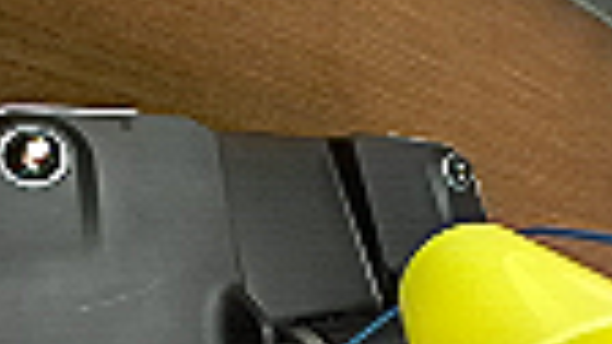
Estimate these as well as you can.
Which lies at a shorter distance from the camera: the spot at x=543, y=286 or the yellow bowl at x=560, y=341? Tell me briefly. Going with the yellow bowl at x=560, y=341.
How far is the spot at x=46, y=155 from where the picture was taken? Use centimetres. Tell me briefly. Looks like 45.9 centimetres.
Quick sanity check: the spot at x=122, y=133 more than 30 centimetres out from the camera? Yes
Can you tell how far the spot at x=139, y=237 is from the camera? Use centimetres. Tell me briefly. Close to 46.6 centimetres.
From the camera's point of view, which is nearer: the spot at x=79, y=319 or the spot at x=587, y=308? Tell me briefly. The spot at x=587, y=308 is nearer the lens.
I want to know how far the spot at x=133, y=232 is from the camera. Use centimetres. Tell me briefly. It's roughly 46.6 centimetres from the lens.
